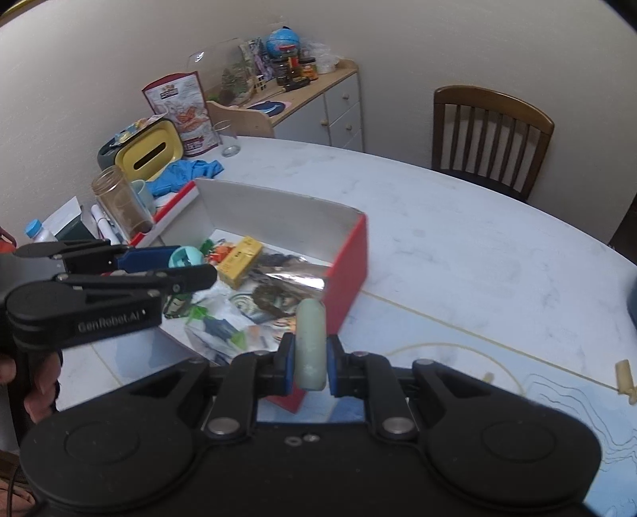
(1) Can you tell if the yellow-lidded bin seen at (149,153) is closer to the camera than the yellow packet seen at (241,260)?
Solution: No.
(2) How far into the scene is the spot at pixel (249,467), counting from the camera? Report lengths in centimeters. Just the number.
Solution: 4.5
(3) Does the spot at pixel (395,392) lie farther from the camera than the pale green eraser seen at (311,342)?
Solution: No.
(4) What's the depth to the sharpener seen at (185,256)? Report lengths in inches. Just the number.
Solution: 8.9
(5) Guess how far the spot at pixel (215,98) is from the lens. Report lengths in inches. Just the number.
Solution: 29.9
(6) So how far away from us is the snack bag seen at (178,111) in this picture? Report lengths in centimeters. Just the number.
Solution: 60.5
